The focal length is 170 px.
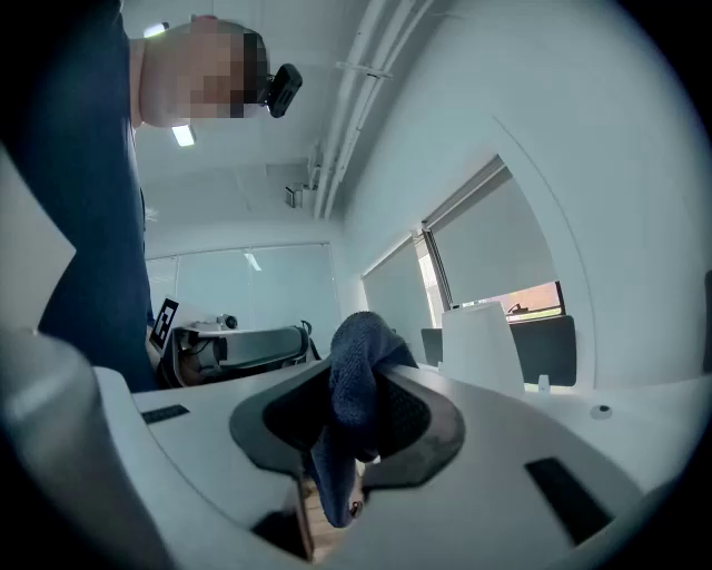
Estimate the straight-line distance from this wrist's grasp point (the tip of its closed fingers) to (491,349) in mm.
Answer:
249

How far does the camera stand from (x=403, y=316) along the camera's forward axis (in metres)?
1.627

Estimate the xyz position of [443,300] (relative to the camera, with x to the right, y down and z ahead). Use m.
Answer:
(0.659, 0.136, 1.179)

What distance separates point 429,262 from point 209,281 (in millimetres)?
2991

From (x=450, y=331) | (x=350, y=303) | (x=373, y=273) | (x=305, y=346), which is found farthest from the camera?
(x=350, y=303)

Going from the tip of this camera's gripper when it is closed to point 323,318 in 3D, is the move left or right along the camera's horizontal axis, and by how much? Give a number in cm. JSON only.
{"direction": "left", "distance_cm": 48.8}

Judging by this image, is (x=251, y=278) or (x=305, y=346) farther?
(x=251, y=278)

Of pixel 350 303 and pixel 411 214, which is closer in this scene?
pixel 411 214

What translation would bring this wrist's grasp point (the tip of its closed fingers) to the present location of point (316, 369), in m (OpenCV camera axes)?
(-0.014, -0.006, -0.024)

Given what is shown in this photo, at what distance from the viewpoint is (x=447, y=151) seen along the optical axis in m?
0.725

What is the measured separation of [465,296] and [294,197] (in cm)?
284.2

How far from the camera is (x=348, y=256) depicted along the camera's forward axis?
2827 millimetres

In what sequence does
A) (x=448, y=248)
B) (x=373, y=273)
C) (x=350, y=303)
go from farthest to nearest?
(x=350, y=303) → (x=373, y=273) → (x=448, y=248)

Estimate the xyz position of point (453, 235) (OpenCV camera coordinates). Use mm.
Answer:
(661, -315, 1026)

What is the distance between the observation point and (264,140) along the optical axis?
196.7cm

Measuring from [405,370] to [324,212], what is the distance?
3047 millimetres

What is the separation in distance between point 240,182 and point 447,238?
8.656ft

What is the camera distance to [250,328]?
2166 millimetres

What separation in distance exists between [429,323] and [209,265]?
310.8cm

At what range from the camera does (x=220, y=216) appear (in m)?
2.346

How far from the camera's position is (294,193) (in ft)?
8.221

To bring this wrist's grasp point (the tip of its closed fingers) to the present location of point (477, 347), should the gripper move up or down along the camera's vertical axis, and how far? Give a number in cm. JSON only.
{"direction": "down", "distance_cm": 5.3}

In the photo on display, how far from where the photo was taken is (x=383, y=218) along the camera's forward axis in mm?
1560

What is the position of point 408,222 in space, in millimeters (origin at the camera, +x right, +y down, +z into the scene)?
(417, -471, 1249)

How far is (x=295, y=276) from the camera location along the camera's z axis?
2.535 m

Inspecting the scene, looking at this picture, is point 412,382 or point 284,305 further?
point 284,305

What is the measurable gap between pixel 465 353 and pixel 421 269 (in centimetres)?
115.5
